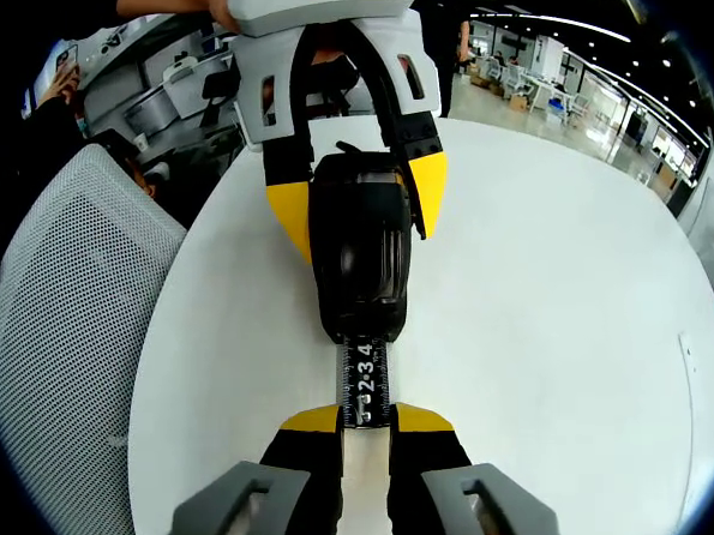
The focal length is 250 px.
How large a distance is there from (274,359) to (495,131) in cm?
46.9

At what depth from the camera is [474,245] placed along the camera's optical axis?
18.8 centimetres

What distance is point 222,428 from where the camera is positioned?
0.12 m

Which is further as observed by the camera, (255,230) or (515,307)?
(255,230)

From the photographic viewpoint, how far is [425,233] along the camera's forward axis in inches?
5.35

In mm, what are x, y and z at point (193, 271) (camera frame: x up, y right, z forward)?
(-2, -144, 191)

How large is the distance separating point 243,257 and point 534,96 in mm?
3827

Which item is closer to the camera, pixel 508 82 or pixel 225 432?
pixel 225 432

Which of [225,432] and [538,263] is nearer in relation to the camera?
[225,432]

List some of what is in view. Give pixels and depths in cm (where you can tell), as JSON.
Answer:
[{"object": "chair", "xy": [64, 324]}, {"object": "case", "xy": [359, 256], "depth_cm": 10.2}]

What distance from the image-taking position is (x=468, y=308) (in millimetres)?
153

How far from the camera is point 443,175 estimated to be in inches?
4.72

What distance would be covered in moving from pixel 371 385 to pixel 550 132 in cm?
321.6

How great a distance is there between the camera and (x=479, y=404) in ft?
0.38

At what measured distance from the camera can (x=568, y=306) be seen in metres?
0.14

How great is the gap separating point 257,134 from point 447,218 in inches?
6.61

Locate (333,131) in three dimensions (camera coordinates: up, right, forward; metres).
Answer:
(0.219, -0.040, 0.367)

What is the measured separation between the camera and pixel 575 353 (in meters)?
0.12
